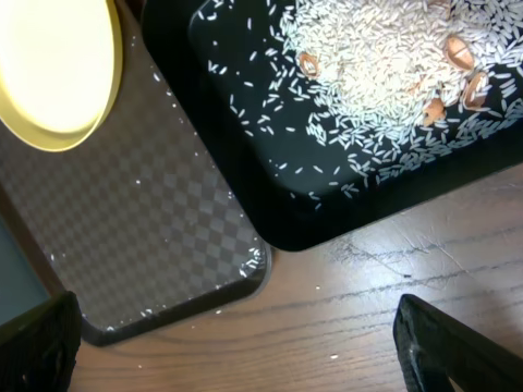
Input: Rotating the image by a half turn, which half holds the yellow plate located at <44, 43>, left or right?
Output: Right
Input: When the yellow plate located at <44, 43> is dragged toward the photo's centre, which side of it leads, right or left?
Output: Right
